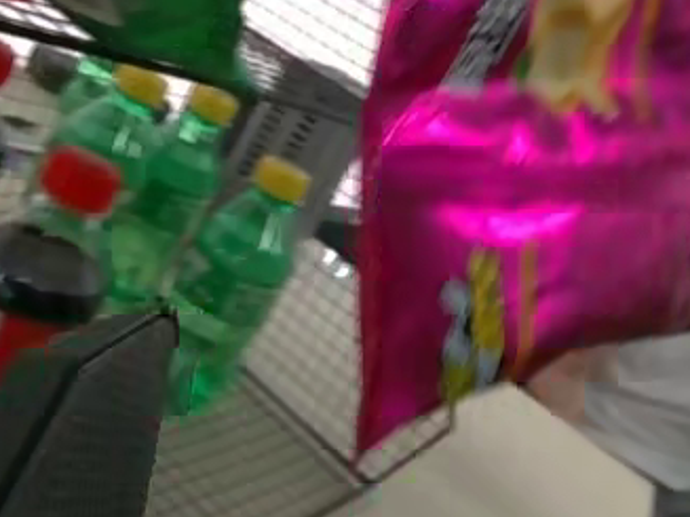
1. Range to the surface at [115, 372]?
8.5 centimetres
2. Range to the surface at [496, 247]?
16.2 centimetres
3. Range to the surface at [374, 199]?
14.2 centimetres
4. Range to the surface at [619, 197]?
19.3 centimetres
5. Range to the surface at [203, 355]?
46.8 centimetres
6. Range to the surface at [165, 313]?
10.0 centimetres
